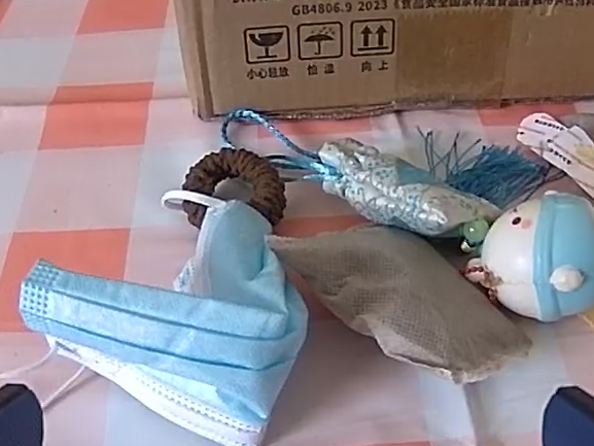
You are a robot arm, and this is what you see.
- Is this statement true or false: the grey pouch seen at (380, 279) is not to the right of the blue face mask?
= false
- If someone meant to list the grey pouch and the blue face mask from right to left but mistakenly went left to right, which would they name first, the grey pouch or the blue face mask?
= the blue face mask
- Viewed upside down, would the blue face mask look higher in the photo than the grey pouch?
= yes
